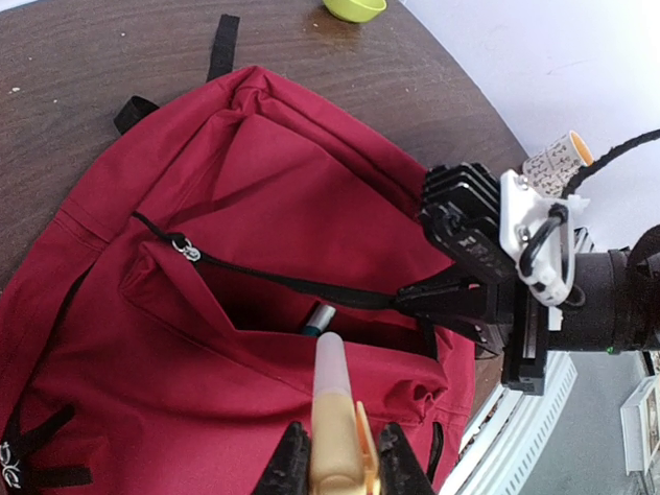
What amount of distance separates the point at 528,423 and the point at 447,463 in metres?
0.193

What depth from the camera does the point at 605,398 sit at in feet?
1.484

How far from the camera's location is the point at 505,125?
2.030ft

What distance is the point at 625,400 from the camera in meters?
0.490

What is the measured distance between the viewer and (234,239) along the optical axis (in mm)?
218

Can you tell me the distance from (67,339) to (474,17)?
862mm

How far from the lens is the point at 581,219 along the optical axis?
2.070 feet

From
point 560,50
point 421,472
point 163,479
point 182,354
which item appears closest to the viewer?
point 421,472

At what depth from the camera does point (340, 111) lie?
0.969ft

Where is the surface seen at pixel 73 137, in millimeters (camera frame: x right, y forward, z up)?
(-229, 248, 100)

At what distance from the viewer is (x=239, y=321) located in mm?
219

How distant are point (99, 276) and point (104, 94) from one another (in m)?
0.199

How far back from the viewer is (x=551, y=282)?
0.120 metres

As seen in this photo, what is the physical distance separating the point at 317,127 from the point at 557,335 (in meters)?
0.238

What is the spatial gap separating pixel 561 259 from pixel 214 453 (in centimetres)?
19.9

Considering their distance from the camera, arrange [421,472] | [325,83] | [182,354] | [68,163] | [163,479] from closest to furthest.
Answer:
[421,472] → [163,479] → [182,354] → [68,163] → [325,83]

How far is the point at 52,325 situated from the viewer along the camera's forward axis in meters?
0.174

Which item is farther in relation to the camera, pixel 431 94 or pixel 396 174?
pixel 431 94

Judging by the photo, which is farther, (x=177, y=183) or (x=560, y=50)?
(x=560, y=50)

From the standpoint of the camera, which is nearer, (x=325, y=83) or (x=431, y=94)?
(x=325, y=83)

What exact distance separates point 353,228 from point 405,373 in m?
0.119

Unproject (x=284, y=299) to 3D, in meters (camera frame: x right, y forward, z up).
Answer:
(-0.030, 0.232, -0.034)

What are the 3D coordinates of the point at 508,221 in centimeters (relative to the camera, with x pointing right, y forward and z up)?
(6.3, 11.5, 0.9)
